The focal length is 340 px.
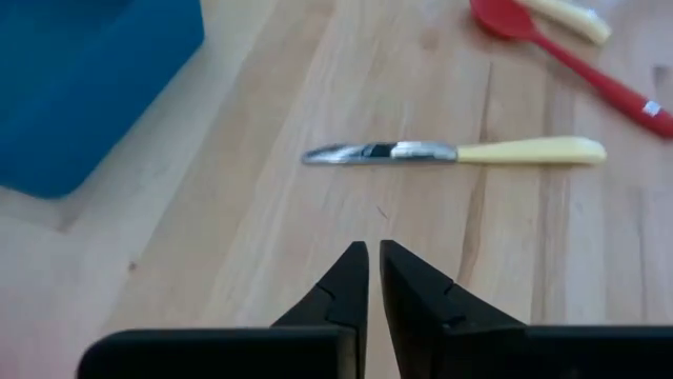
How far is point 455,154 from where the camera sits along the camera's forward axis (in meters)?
0.237

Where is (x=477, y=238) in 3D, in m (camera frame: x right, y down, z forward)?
(0.088, 0.029, 0.217)

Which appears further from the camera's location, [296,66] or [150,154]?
[296,66]

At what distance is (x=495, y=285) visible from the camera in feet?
0.676

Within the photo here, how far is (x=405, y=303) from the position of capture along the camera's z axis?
7.9cm

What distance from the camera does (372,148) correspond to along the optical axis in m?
0.233

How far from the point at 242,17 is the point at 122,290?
0.725 feet

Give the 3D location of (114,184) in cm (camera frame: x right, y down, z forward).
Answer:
(-14.2, -0.5, 21.3)

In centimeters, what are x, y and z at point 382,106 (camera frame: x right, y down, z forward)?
(3.2, -6.4, 25.3)

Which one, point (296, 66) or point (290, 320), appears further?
point (296, 66)

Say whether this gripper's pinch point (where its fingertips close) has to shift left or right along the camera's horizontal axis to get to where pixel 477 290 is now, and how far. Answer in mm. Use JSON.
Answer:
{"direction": "right", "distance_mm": 73}

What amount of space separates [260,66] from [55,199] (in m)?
0.160

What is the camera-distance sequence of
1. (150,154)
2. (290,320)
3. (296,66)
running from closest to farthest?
1. (290,320)
2. (150,154)
3. (296,66)

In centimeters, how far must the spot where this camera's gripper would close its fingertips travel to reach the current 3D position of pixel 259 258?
11.1

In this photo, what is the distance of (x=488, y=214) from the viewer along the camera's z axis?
223 mm

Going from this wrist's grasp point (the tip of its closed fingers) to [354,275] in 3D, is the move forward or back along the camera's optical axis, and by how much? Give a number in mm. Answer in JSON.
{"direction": "back", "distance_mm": 30}

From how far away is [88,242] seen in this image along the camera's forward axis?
19.8 cm

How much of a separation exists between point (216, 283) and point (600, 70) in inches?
13.60

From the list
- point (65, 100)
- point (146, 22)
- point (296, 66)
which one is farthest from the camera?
point (296, 66)

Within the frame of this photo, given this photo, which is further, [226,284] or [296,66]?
[296,66]

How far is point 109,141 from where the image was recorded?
217 millimetres

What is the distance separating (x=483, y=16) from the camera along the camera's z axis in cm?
28.3

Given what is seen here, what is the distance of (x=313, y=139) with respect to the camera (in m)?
0.237

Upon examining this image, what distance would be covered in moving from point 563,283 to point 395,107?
160 millimetres

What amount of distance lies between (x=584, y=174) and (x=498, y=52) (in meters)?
0.121

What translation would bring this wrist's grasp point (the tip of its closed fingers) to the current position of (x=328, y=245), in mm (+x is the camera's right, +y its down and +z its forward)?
(-17, 13, 99)

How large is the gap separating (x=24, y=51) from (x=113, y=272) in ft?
0.619
